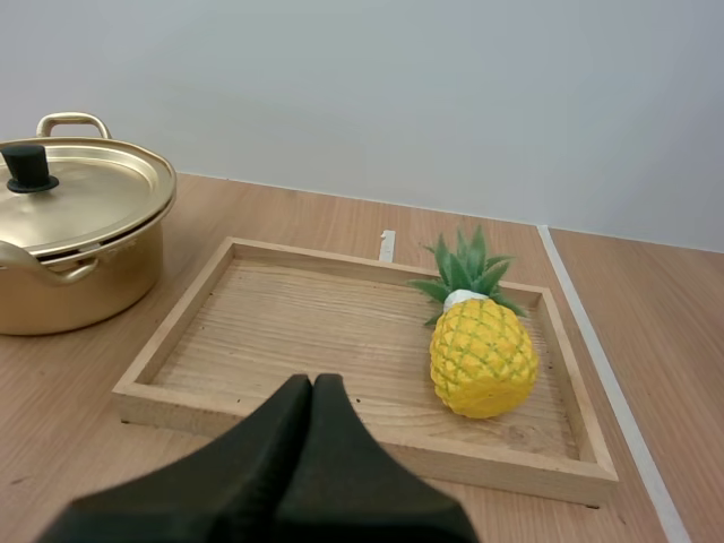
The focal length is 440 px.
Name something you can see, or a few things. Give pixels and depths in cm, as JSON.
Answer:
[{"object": "gold pot", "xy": [68, 243], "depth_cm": 23.9}, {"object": "wooden tray", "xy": [294, 338], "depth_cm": 29.1}, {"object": "small yellow pineapple", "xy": [479, 345], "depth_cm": 22.5}]

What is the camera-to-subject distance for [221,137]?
1.513ft

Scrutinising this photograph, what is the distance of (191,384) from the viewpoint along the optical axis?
253mm

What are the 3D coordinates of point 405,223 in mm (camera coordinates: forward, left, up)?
(449, -42, 54)

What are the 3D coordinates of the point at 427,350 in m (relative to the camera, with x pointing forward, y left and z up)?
(0.295, -0.042, -0.050)

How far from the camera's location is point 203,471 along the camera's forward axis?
6.4 cm

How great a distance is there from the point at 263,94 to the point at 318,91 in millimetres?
56

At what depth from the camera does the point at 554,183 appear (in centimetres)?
44.9

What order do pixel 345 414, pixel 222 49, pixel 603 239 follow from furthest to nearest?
pixel 603 239 → pixel 222 49 → pixel 345 414

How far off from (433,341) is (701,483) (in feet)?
0.558

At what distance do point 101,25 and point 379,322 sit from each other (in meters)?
0.385

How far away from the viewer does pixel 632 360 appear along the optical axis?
0.321 metres

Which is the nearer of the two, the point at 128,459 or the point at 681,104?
the point at 128,459

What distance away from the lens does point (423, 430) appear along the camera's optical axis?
244 millimetres

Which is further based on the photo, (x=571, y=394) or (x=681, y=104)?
(x=681, y=104)

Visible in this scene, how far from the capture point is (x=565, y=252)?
43.5 centimetres

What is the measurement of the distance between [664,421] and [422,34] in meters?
0.351

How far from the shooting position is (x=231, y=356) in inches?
10.72
